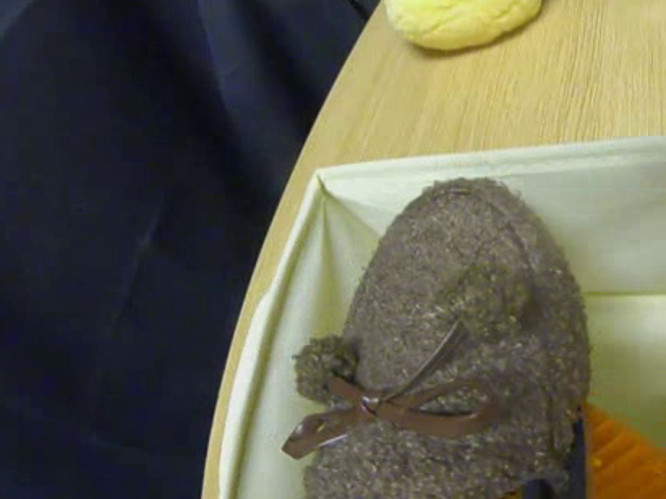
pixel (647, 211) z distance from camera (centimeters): 17.3
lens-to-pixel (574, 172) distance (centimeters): 16.7
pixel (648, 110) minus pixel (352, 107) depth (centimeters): -20.2
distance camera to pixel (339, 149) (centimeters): 51.4
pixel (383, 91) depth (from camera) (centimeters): 51.5
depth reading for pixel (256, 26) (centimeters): 83.6
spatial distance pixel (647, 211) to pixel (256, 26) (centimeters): 82.2
